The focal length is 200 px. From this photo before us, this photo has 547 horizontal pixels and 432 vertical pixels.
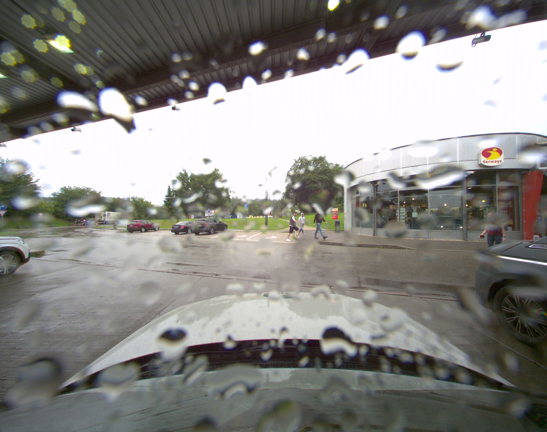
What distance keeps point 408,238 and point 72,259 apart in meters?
16.0

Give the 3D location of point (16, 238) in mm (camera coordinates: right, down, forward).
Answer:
(-7405, 658, 5803)

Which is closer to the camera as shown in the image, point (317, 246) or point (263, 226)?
point (317, 246)

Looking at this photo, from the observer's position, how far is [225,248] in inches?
410

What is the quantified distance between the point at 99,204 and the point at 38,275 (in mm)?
87443

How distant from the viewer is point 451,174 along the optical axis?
11715 millimetres

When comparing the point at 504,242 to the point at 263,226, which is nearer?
the point at 504,242

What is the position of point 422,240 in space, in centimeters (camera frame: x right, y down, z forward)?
(766, 136, 1079)

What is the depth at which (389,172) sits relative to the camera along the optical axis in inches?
500

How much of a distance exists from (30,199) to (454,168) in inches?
2784

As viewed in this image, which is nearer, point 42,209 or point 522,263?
point 522,263

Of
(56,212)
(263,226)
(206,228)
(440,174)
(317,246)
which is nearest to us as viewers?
(317,246)

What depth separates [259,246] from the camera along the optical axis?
1081 centimetres

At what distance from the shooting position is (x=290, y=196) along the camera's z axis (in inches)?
1852

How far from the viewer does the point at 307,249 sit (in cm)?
931

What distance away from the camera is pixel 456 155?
35.3 ft

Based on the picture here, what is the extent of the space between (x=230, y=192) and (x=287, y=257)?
4983 centimetres

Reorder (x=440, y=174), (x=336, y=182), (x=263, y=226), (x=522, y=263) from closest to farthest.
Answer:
(x=522, y=263), (x=440, y=174), (x=263, y=226), (x=336, y=182)

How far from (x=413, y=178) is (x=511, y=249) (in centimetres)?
1117

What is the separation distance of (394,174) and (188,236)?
17.5 meters

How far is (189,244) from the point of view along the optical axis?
12.1 meters

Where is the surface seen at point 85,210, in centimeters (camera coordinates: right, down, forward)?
(-5515, -110, 5882)

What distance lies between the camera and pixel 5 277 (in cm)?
535
